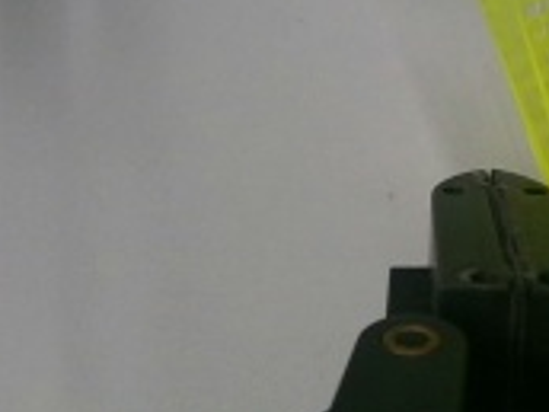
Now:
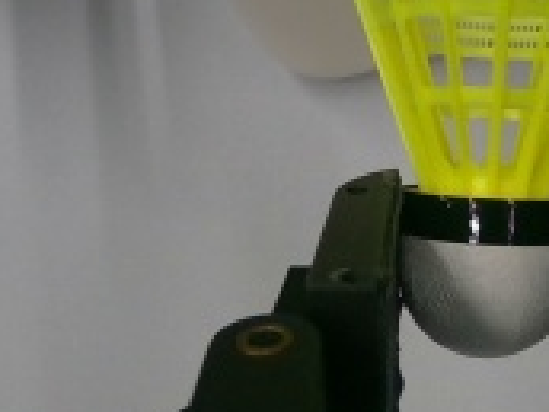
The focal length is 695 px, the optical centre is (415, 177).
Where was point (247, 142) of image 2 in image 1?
[215, 39]
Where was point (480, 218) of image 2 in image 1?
moved
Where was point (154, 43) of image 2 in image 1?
out of view
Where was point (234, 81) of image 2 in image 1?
out of view
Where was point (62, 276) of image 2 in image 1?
out of view
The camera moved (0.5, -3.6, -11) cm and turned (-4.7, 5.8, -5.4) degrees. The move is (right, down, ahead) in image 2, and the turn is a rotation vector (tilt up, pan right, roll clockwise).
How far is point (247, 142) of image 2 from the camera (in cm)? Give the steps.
Match in image 1: (215, 39)
Lens distortion: small
Corrected for the turn = (215, 39) rotated by (4.7, -5.8, 5.4) degrees = (149, -50)
Parallax in y = -50 - 142 = -192 px
Pixels from centre = -50 - 177 = -227 px
Depth = (focal length * move down - pixels from centre * move ahead) / parallax = (695 * (-3.6) - (-227) * (-11)) / (-192) = (-2502 - 2497) / (-192) = -4999 / (-192) = 26.0 cm
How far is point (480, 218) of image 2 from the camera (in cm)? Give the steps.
Match in image 1: it moved, so can't triangulate
Estimated depth ~ 8.8 cm
